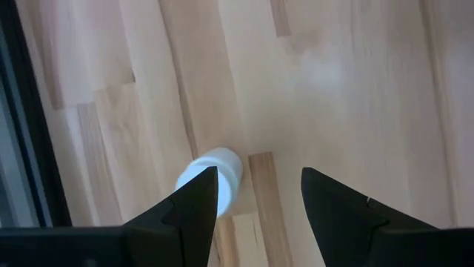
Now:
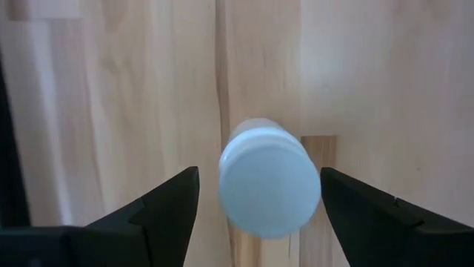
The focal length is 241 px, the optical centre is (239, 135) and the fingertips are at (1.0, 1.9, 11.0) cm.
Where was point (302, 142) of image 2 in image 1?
[249, 160]
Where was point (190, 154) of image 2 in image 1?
[174, 179]
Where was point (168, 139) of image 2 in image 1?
[159, 171]
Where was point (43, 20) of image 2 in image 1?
[72, 107]
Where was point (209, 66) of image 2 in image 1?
[179, 118]
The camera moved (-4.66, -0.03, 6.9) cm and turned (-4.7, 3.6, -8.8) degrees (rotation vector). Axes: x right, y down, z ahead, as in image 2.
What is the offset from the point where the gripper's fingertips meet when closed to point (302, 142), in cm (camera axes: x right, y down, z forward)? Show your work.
Match in image 1: (249, 160)
Lens distortion: small
With the camera's turn undone = (249, 160) rotated by (4.7, -3.6, 8.8) degrees = (231, 140)
Parallax in x = 231 − 302 = -71 px
Pixels from centre = 231 − 239 = -8 px
Depth = (focal length × move right − pixels from centre × move ahead) / parallax = (241 × (-4.66) − (-8) × 6.9) / (-71) = (-1123.06 − (-55.2)) / (-71) = -1067.86 / (-71) = 15.0 cm
Right of the camera = (x − centre x) × depth / focal length = (302 − 239) × 15.0 / 241 = 3.9 cm
Down from the camera = (y − centre y) × depth / focal length = (142 − 135) × 15.0 / 241 = 0.4 cm
From the fingertips = (right, down, depth) − fingertips = (3.9, 0.4, 15.0) − (1.0, 1.9, 11.0) = (2.9, -1.5, 4.0) cm
Is that point where the fingertips would close? no
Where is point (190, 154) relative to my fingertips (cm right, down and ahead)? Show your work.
Match in image 1: (174, 179)
Lens distortion: small
With the camera's turn undone = (174, 179) rotated by (4.7, -3.6, 8.8) degrees = (154, 148)
Parallax in x = 154 − 190 = -36 px
Pixels from centre = 154 − 239 = -85 px
Depth = (focal length × move right − pixels from centre × move ahead) / parallax = (241 × (-4.66) − (-85) × 6.9) / (-36) = (-1123.06 − (-586.5)) / (-36) = -536.56 / (-36) = 14.9 cm
Right of the camera = (x − centre x) × depth / focal length = (190 − 239) × 14.9 / 241 = -3.0 cm
Down from the camera = (y − centre y) × depth / focal length = (154 − 135) × 14.9 / 241 = 1.2 cm
From the fingertips = (right, down, depth) − fingertips = (-3.0, 1.2, 14.9) − (1.0, 1.9, 11.0) = (-4.0, -0.7, 3.9) cm
Is that point where the fingertips would close? no
